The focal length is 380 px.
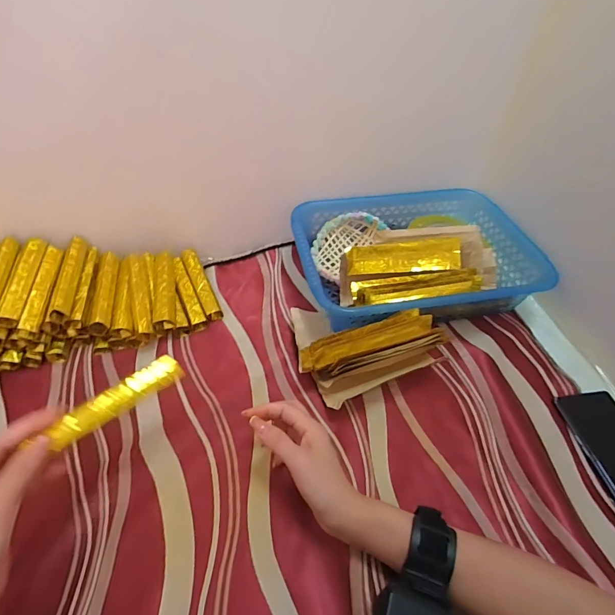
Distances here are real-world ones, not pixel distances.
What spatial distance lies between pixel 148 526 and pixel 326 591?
17.8cm

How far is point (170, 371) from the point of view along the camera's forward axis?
363mm

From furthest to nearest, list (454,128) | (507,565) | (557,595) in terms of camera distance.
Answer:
(454,128) → (507,565) → (557,595)

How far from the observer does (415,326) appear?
1.492 ft

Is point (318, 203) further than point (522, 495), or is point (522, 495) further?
point (318, 203)

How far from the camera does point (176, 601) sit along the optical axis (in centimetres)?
34.1

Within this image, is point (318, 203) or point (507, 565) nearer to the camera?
point (507, 565)

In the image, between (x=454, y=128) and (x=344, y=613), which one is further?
(x=454, y=128)

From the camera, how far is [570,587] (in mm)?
296

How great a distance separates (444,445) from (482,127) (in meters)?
0.63

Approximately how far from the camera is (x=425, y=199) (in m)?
0.62

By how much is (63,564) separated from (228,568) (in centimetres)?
15.1

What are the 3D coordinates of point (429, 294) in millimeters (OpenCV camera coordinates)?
(154, -17, 479)

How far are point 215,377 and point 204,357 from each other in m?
0.04

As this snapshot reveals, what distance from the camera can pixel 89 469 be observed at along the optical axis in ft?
1.34

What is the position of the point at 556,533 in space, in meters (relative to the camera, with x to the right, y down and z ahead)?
(0.235, 0.213, 0.368)

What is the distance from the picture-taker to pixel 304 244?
52.0 cm

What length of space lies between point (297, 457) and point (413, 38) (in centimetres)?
74.3

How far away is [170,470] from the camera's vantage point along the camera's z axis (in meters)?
0.41

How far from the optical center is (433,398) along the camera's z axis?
47.0 centimetres

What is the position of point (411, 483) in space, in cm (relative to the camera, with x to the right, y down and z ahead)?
(10.9, 18.4, 40.5)

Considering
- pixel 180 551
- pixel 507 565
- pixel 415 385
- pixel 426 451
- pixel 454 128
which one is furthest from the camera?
pixel 454 128

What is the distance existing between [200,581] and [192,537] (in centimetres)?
3.7
